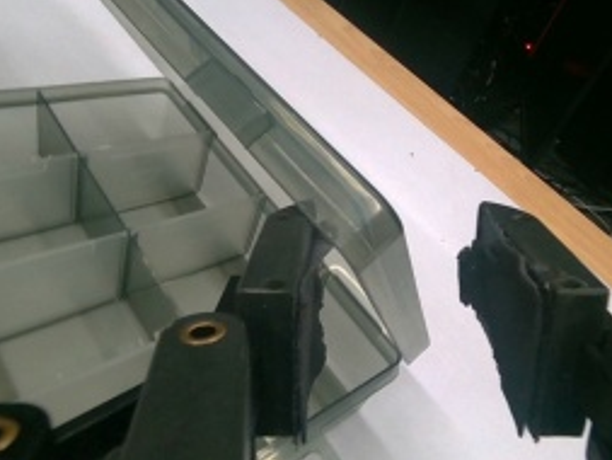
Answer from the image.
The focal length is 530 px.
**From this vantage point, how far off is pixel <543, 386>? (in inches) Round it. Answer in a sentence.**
Along the camera's viewing axis, pixel <543, 386> is 3 inches out.

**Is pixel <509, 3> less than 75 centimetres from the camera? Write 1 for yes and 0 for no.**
0

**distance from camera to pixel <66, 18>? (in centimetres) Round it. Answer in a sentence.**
Relative to the camera, pixel <66, 18> sits at a depth of 38 centimetres.

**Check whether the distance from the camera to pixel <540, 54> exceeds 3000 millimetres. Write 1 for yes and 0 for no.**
0

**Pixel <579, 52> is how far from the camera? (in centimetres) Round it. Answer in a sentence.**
The z-distance from the camera to pixel <579, 52> is 175 centimetres.

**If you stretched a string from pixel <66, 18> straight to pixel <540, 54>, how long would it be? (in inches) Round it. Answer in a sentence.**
A straight line from pixel <66, 18> to pixel <540, 54> would be 73 inches long.

